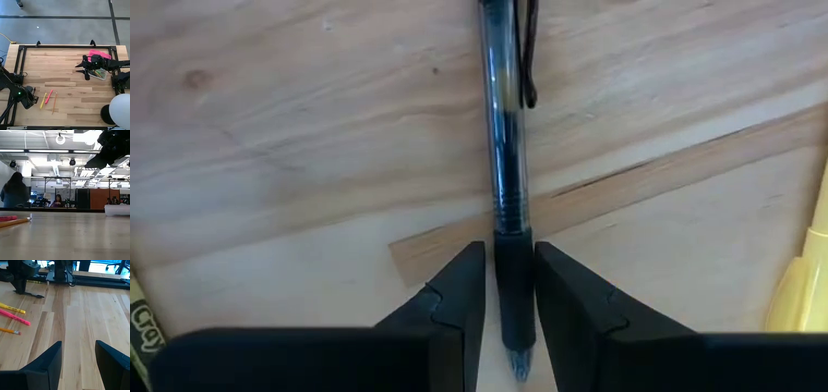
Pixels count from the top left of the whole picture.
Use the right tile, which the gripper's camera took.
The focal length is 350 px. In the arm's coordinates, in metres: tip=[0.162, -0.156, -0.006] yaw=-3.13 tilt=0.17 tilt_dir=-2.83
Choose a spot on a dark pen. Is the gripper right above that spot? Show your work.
Dark pen: at (504, 163)
Spot straight below the gripper: (513, 260)
Offset right in the picture ≈ -0.006 m
Offset up in the picture ≈ 0.032 m
Picture right, in the arm's axes = (cos(yaw), sin(yaw)) = (cos(-3.13), sin(-3.13)) = (-1.000, -0.012)
Picture up, in the arm's axes = (-sin(yaw), cos(yaw)) = (0.012, -1.000)
Move = offset right × picture right + offset up × picture up = -0.006 × (-1.000, -0.012) + 0.032 × (0.012, -1.000) = (0.006, -0.032) m
Goal = tip + move = (0.162, -0.156) + (0.006, -0.032) = (0.168, -0.188) m
Distance to move = √(0.006² + (-0.032)²) = 0.033 m
Lined up (within 0.02 m)? 0.033 ≥ 0.02, so no
